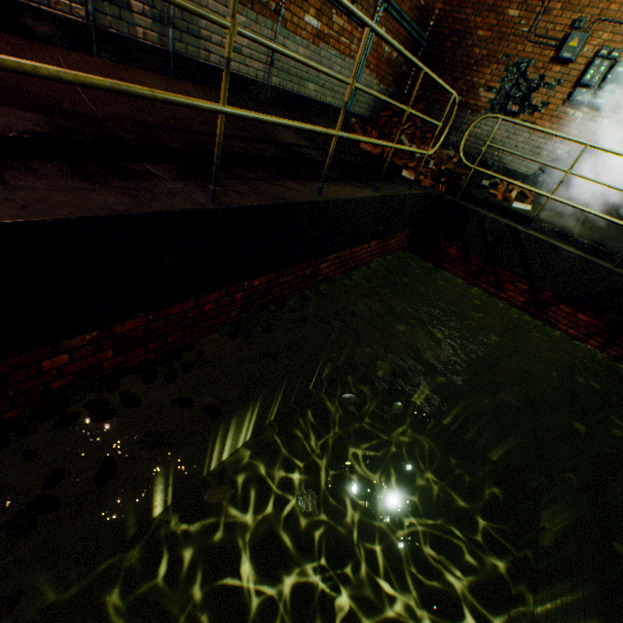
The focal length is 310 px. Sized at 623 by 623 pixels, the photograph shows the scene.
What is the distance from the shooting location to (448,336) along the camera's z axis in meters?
6.35

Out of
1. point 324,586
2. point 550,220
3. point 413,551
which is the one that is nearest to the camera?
point 324,586

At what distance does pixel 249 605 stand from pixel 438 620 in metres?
2.77

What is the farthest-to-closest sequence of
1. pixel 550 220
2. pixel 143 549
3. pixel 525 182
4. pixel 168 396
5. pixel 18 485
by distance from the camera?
pixel 525 182
pixel 550 220
pixel 143 549
pixel 168 396
pixel 18 485

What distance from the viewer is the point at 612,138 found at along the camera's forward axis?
18.7 ft

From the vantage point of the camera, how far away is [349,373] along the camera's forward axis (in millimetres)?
7816

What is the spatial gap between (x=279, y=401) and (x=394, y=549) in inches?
127

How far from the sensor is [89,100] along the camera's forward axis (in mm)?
2543

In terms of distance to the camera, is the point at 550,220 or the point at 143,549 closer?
the point at 143,549

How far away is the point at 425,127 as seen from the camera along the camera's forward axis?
7047 millimetres

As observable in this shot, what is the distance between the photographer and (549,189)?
6348 mm

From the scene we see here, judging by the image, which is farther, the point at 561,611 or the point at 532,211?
the point at 532,211

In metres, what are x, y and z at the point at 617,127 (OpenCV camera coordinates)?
(5.51, -3.32, 5.61)

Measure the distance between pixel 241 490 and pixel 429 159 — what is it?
734cm

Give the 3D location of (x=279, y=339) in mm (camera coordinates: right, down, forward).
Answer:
(-421, 369, 4148)

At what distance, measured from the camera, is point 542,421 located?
579cm

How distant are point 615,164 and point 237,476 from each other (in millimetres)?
8597

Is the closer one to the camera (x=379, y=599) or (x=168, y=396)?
(x=168, y=396)

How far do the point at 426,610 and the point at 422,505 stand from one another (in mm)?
1682

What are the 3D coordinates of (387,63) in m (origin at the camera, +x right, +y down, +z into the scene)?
(1.56, -5.06, 6.36)

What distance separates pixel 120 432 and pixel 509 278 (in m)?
5.97

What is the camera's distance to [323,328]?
529 cm

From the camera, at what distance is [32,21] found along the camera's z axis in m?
2.47
